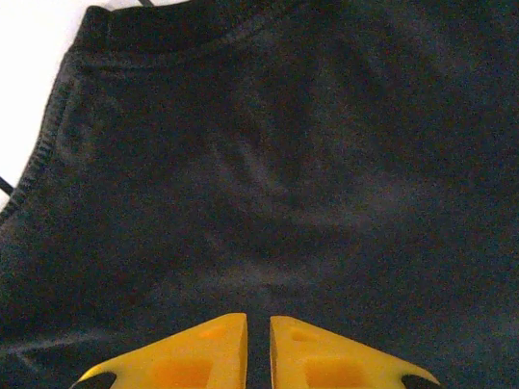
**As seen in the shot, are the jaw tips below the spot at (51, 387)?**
No.

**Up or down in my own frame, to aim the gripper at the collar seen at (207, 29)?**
Up.

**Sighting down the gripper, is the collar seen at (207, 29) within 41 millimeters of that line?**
No.

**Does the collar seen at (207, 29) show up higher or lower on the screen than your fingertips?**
Higher.

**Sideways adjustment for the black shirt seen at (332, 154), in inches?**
1.5 inches to the right.

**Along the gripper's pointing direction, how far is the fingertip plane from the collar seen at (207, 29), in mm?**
About 120 millimeters.

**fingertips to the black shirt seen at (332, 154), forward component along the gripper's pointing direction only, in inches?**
About 4.5 inches.

